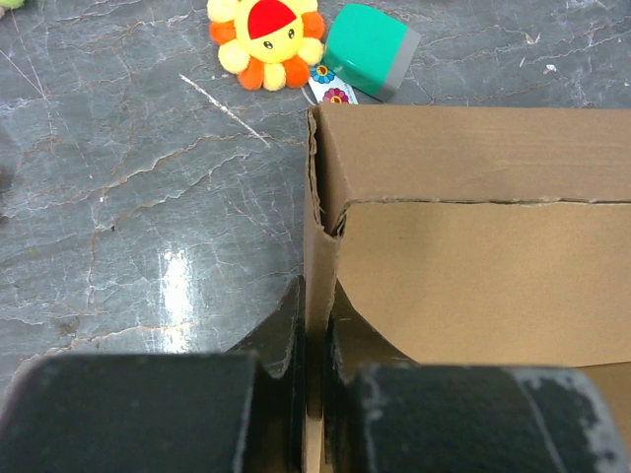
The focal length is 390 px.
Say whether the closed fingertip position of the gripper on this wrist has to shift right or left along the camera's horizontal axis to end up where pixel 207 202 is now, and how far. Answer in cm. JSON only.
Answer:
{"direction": "left", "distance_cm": 6.6}

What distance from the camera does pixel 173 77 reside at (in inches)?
9.05

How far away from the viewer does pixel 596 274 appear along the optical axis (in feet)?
0.609

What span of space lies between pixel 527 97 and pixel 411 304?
190 mm

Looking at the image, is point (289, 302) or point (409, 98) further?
point (409, 98)

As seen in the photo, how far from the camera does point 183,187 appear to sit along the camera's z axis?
230 millimetres

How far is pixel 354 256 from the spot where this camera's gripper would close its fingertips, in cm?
2.1

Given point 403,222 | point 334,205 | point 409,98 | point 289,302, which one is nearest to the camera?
point 334,205

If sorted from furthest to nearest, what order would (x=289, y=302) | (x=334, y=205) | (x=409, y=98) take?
(x=409, y=98), (x=289, y=302), (x=334, y=205)

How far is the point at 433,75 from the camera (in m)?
0.258

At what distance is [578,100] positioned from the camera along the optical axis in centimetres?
27.7

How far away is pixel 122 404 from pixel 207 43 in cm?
24.7

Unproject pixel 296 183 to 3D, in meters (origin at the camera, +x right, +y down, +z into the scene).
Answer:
(-0.015, -0.034, 0.242)

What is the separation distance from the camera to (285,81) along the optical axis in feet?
0.766

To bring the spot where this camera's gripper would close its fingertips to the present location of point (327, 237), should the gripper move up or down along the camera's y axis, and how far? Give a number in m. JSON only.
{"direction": "up", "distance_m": 0.019}

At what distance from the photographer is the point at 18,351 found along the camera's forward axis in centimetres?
21.3

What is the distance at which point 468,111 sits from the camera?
0.390ft

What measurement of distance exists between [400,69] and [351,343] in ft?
0.646

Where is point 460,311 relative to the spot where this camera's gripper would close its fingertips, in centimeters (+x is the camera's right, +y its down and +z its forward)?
(7.0, 1.8, 3.9)

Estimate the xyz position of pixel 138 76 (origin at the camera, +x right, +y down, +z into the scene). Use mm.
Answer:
(-108, -95, 226)

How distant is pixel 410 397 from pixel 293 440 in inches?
1.46

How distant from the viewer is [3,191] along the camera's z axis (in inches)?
8.39

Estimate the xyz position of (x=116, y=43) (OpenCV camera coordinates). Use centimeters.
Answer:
(-12.0, -11.4, 22.5)

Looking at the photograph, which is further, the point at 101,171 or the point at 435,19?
the point at 435,19

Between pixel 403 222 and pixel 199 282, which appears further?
pixel 199 282

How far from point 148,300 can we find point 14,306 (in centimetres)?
7.1

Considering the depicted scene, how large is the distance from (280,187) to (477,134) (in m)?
0.150
